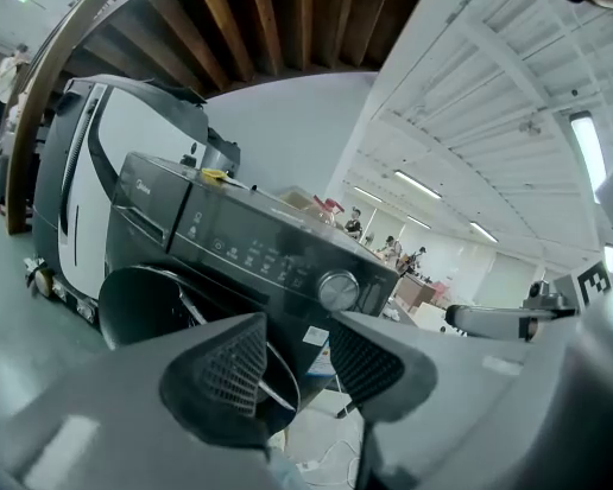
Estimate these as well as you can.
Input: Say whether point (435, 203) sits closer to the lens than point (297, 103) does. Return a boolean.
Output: False
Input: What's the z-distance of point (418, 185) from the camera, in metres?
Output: 3.39m.
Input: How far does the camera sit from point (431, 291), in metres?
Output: 3.62m.
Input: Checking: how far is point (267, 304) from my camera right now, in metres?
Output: 0.28m.
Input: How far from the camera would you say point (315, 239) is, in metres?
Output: 0.26m.
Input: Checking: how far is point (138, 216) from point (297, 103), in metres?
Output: 1.63m.
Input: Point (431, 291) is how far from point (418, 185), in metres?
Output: 2.37m.
